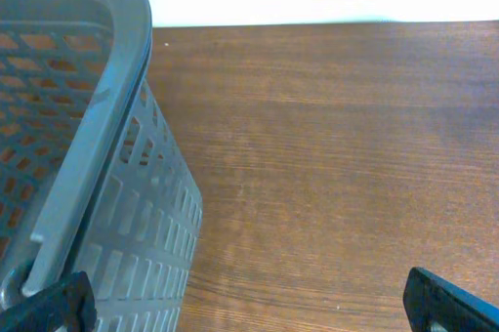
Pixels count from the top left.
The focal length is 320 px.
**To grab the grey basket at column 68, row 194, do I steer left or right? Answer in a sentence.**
With the gripper as reference, the grey basket at column 68, row 194 sits to the left.

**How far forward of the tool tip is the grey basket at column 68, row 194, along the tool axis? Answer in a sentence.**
Moving straight along its axis, the tool tip reaches the level of the grey basket at column 68, row 194 after 3 cm.

